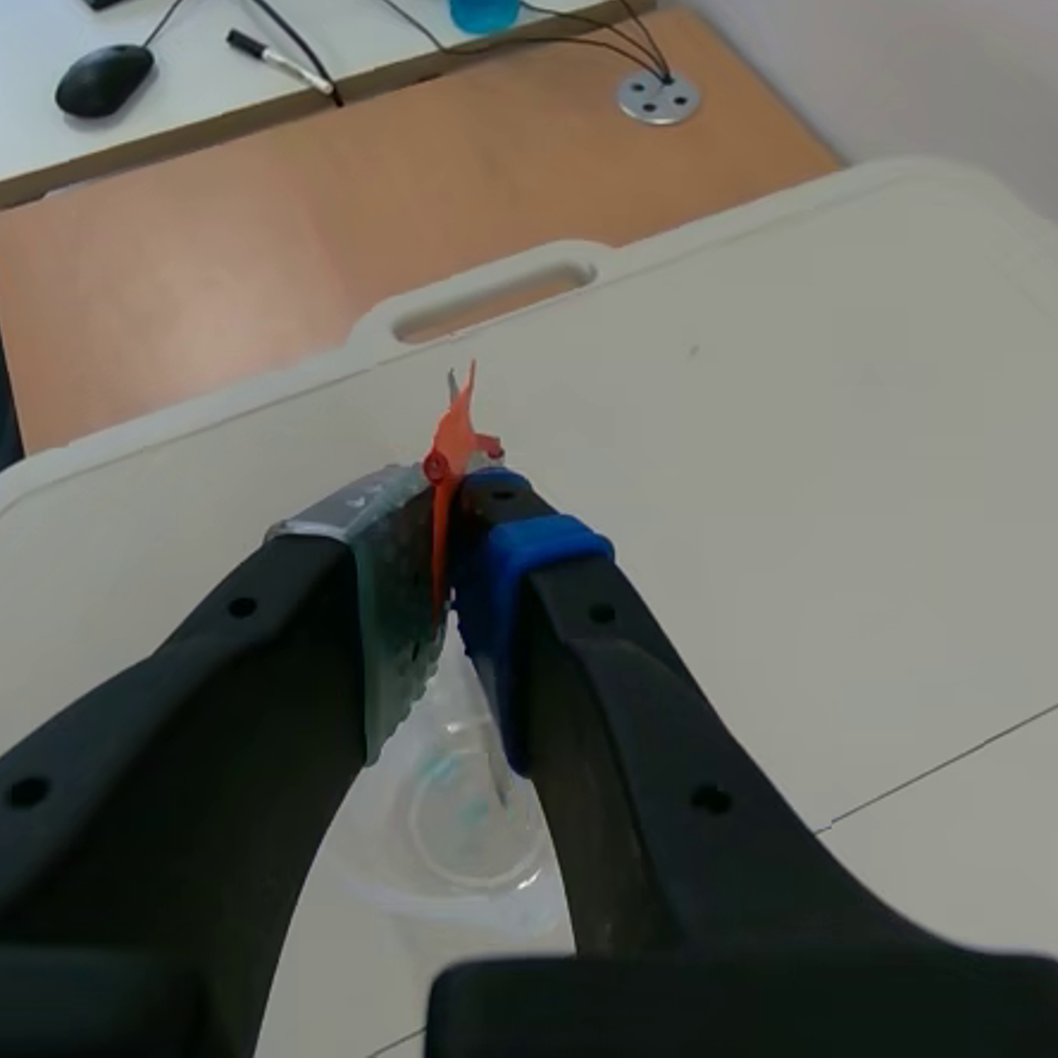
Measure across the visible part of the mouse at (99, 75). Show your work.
Physical span ~ 5.9 cm
Endpoints: (79, 57), (127, 99)
Apparent span = sqrt((127 - 79)**2 + (99 - 57)**2) = 64 px
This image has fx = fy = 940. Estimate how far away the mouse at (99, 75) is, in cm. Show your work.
Depth = focal length * physical span / apparent span = 940 * 5.9 / 64 = 86.7 cm
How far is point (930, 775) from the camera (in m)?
0.325
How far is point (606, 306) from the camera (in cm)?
43.7
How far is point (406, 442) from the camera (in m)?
0.399
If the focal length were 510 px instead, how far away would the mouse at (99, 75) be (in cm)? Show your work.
Depth = focal length * physical span / apparent span = 510 * 5.9 / 64 = 47.0 cm
